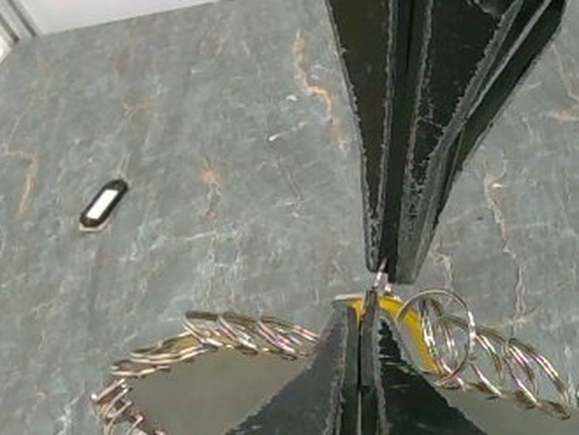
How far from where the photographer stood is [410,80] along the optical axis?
131 mm

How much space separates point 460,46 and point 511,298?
272 millimetres

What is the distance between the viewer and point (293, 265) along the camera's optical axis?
0.441 meters

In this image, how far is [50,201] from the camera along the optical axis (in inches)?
22.95

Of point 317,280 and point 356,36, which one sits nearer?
point 356,36

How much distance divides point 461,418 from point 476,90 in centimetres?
6.6

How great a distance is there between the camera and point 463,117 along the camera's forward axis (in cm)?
13.4

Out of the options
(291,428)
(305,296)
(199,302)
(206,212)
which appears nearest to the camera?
(291,428)

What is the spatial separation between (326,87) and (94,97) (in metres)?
0.242

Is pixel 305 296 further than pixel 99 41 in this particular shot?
No

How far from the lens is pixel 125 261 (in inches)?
19.67

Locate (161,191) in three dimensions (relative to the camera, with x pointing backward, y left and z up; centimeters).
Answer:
(-54.2, 9.6, 2.0)

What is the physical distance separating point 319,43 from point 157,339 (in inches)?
12.03

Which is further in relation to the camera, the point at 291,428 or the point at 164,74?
the point at 164,74

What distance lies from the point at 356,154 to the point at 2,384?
0.913 ft

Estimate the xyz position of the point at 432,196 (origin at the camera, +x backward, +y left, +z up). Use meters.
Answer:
(-0.150, -0.032, 0.005)

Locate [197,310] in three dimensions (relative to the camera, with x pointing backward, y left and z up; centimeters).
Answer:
(-44.2, 5.6, -5.9)

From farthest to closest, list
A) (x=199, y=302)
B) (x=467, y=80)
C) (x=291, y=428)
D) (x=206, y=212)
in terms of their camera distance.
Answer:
(x=206, y=212), (x=199, y=302), (x=467, y=80), (x=291, y=428)

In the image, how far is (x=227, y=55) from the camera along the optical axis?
2.133 feet

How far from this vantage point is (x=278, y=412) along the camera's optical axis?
0.092m

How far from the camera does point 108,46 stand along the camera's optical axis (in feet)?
2.435

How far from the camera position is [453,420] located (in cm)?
8.7

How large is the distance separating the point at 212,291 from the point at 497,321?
184 millimetres
